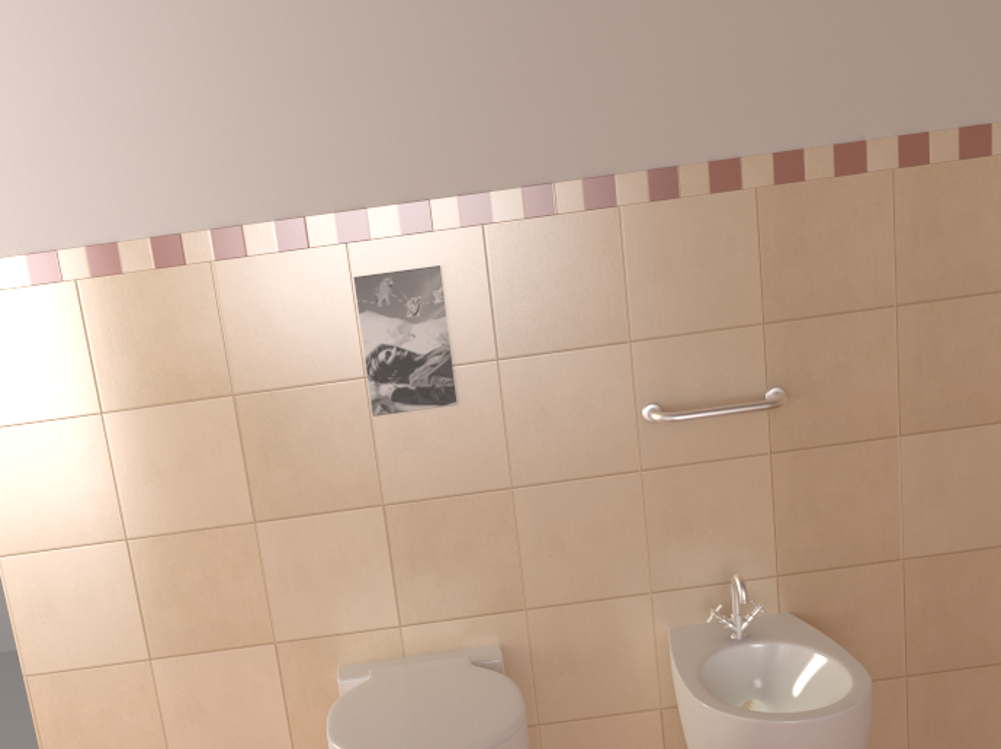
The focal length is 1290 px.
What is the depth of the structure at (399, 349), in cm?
255.9
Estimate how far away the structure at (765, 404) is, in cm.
257.3
